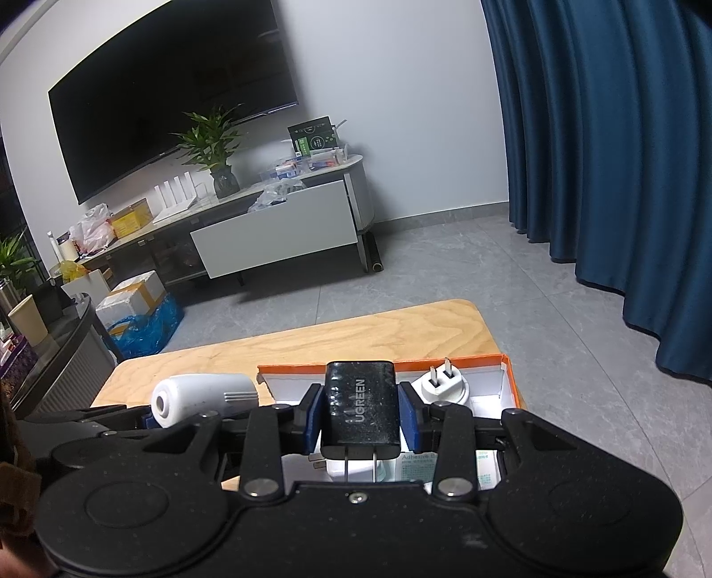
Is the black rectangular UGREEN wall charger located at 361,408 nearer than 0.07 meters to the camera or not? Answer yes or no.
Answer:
no
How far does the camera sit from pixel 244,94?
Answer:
1.19 meters
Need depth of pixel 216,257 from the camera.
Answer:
1.21 meters
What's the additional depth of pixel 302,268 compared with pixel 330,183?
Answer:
0.51 meters
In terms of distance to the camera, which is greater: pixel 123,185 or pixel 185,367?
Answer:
pixel 123,185
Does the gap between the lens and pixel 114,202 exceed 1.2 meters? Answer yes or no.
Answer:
yes
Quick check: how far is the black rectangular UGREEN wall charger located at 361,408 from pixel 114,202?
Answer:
2.12 meters
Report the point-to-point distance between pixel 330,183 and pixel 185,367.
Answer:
0.83 meters
